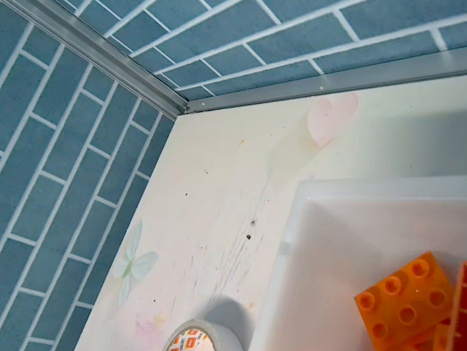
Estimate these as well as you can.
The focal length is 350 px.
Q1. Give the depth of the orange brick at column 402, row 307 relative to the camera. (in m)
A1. Somewhere near 0.175 m.

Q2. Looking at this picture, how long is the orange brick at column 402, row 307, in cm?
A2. About 4.6 cm.

